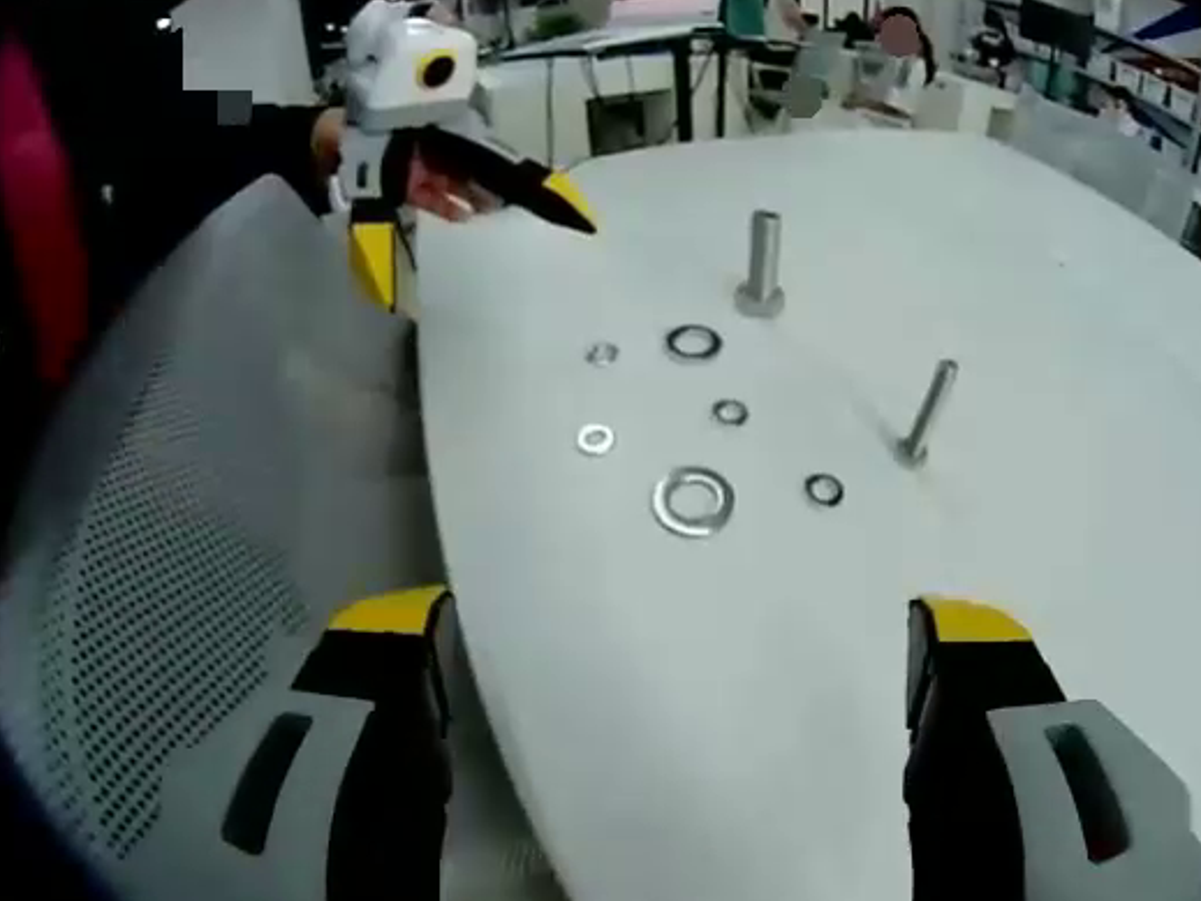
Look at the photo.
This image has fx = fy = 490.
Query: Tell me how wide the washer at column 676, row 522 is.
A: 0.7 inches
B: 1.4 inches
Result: B: 1.4 inches
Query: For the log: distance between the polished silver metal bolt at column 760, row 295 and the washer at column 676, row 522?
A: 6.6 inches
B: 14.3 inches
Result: A: 6.6 inches
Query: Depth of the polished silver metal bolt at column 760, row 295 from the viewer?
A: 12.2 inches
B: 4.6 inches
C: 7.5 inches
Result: A: 12.2 inches
